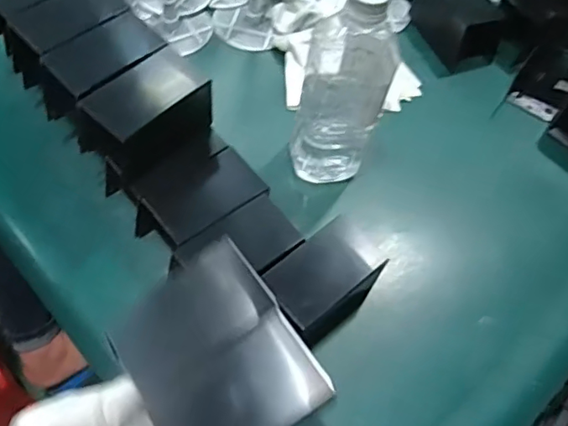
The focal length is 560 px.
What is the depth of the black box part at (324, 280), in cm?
45.3
